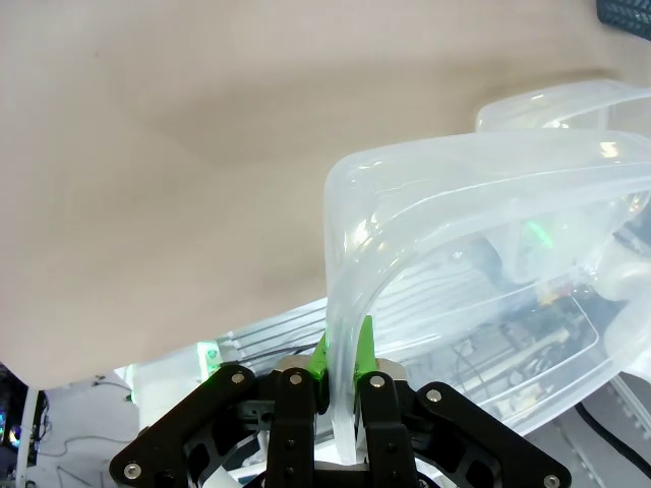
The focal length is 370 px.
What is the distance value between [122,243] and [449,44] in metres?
0.37

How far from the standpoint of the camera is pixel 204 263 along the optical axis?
36.7 centimetres

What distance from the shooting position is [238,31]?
250 millimetres

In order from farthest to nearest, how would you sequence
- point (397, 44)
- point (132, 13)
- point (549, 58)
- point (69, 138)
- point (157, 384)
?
point (157, 384), point (549, 58), point (397, 44), point (69, 138), point (132, 13)

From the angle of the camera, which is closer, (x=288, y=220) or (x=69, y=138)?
(x=69, y=138)

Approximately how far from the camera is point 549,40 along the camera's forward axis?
32.6 cm

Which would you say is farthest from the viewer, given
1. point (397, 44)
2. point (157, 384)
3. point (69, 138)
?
point (157, 384)

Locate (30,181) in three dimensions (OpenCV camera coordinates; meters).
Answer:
(-0.268, -0.062, 0.254)

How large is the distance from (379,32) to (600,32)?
34.5 centimetres

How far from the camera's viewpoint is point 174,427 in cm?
8.7

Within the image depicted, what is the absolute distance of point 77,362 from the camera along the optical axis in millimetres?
387

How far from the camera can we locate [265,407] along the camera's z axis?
106 mm

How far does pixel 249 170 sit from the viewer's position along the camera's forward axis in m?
0.33

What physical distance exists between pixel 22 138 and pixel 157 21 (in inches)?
6.09

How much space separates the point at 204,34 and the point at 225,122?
3.09 inches

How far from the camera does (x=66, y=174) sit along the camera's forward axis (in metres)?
0.27

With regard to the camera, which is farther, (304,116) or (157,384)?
(157,384)

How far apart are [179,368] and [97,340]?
0.594ft

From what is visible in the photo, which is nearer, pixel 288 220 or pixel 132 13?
pixel 132 13

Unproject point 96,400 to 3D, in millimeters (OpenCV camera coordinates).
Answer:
(-1254, 823, 1626)

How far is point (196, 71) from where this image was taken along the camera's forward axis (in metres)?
0.26

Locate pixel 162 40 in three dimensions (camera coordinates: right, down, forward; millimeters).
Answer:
(-127, -163, 235)

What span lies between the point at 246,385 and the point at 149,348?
36.7cm
